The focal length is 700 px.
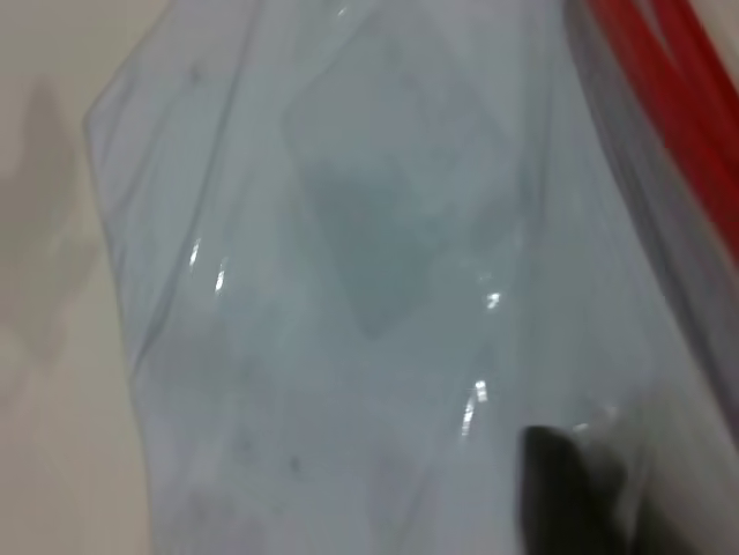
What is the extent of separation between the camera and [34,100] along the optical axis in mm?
321
